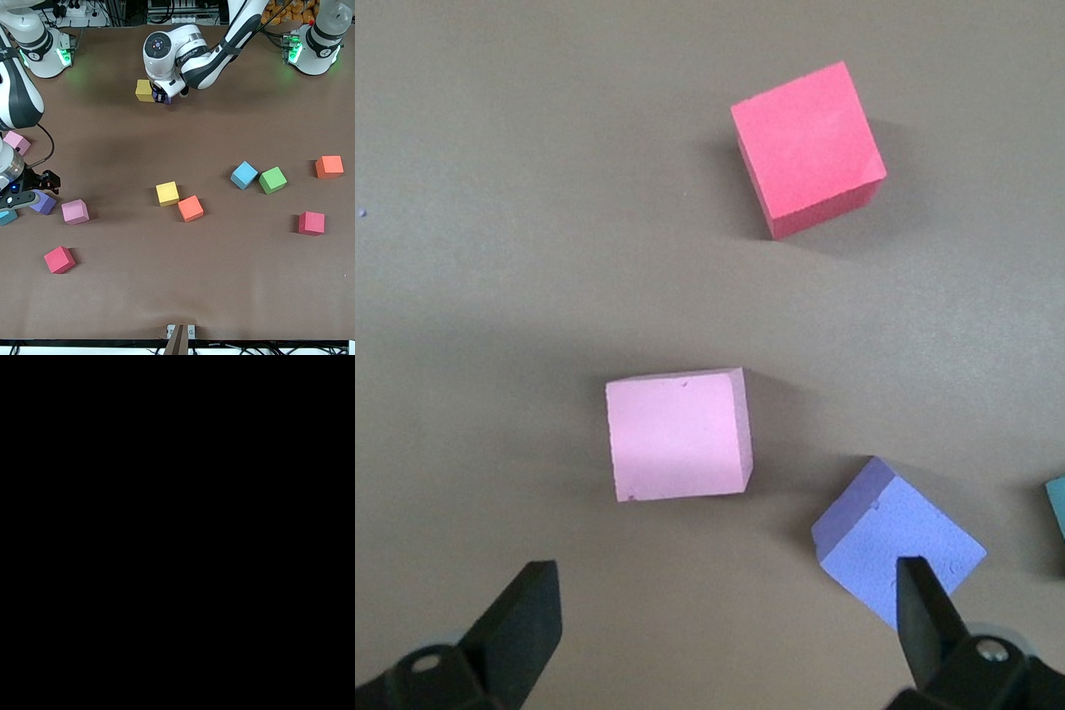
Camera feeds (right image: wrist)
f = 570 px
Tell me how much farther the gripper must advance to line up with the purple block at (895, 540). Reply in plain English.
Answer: 10.6 centimetres in the pointing direction.
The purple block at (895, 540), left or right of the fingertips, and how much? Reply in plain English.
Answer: Best guess: 7.4 centimetres right.
